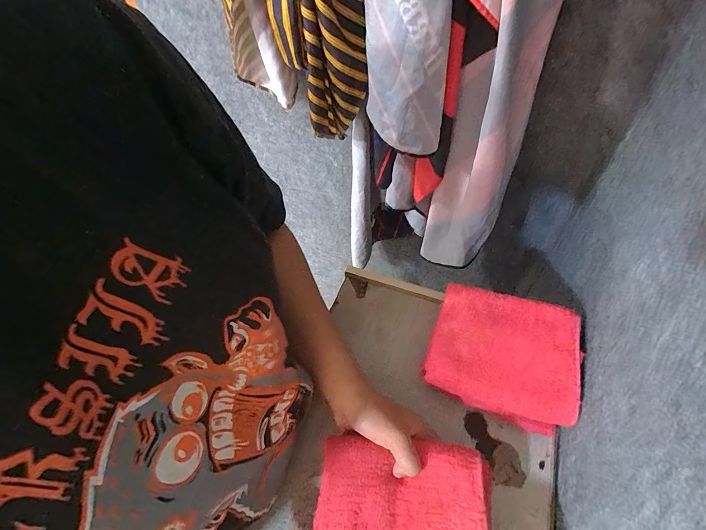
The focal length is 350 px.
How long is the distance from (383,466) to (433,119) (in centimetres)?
34.3

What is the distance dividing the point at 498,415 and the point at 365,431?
0.156 meters

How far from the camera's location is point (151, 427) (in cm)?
19.3

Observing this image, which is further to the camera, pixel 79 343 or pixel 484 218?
pixel 484 218

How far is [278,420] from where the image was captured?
11.74 inches

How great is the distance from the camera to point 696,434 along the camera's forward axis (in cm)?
19.9

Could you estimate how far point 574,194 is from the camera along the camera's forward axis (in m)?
0.530

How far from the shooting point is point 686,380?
0.710 ft

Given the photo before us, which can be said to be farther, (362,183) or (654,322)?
(362,183)

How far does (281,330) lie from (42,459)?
15.3 cm

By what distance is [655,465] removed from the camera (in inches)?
8.81

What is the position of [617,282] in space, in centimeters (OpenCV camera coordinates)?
(25.4, 1.7, 33.3)

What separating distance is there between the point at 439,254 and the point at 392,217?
0.150 meters

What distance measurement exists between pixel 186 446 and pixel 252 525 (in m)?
0.206

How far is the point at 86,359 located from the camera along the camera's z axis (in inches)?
6.53

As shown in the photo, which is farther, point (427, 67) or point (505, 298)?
point (505, 298)

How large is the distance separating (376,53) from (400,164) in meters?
0.188

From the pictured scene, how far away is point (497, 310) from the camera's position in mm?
394

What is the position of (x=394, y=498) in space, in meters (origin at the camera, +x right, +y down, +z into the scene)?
(0.036, 0.205, 0.305)

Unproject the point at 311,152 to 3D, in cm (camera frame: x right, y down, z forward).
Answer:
(-7.8, -21.3, 66.1)

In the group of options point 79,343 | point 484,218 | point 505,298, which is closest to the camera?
point 79,343

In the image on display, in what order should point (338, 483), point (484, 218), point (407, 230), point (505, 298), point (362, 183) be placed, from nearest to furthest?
point (338, 483)
point (505, 298)
point (484, 218)
point (362, 183)
point (407, 230)

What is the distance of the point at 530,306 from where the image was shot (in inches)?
15.37
